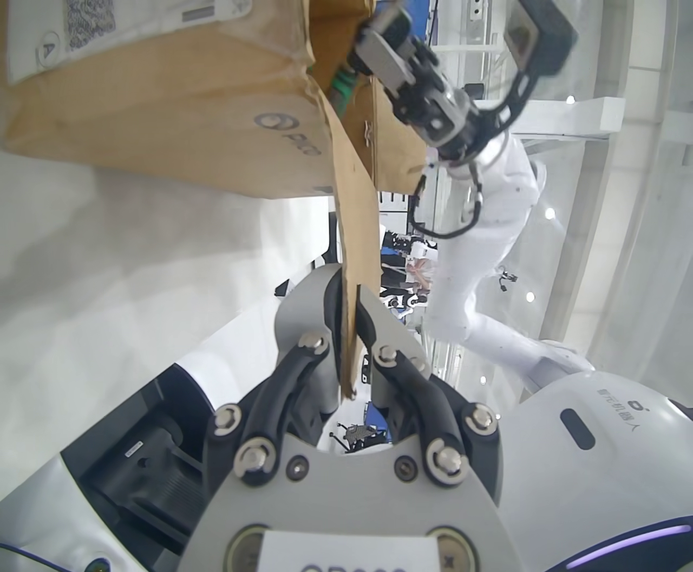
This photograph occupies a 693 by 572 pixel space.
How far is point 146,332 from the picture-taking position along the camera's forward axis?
21.6cm

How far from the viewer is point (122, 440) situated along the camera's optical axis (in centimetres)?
52.9

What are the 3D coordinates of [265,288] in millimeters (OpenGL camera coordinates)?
(-143, -4, -413)

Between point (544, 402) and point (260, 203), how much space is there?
0.55 metres

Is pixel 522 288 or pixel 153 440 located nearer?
pixel 153 440

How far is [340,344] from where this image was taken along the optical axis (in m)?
0.11

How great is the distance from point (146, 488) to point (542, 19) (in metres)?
0.94

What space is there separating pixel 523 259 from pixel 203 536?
700.4 centimetres

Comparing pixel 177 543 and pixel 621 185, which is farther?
pixel 621 185

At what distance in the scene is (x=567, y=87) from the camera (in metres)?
4.19

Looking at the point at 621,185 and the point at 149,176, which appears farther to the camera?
the point at 621,185

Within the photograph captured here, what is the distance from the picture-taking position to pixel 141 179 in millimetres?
200

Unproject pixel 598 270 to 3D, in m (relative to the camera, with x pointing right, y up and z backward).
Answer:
(4.402, 0.283, -4.447)

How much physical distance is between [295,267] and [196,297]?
268 mm

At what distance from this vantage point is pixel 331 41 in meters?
0.33

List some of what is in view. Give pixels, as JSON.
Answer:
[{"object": "green handle", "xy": [340, 84]}, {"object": "box wall", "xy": [162, 108]}]

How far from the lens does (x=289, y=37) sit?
69 millimetres

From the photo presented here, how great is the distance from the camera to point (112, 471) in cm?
49.2
